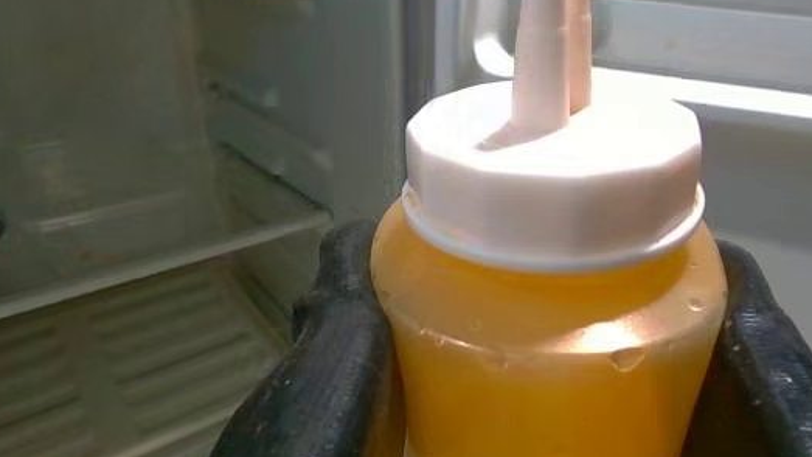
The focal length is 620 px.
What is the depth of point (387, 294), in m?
0.070
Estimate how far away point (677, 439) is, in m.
0.074
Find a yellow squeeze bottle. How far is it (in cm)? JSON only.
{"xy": [550, 275], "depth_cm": 6.3}
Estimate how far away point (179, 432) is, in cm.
50.5
